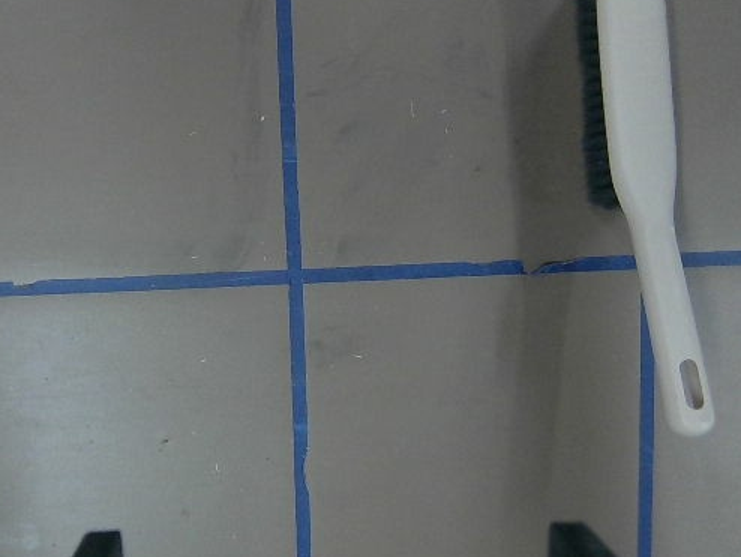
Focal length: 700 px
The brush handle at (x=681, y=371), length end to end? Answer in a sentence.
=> In the real world, the longest dimension of the brush handle at (x=681, y=371) is about 12.4 centimeters.
